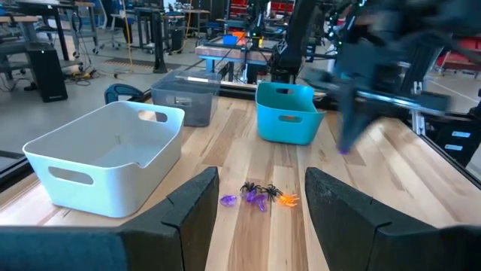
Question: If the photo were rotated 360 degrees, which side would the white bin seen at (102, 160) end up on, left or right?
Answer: left

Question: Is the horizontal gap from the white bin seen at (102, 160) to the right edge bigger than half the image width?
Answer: yes

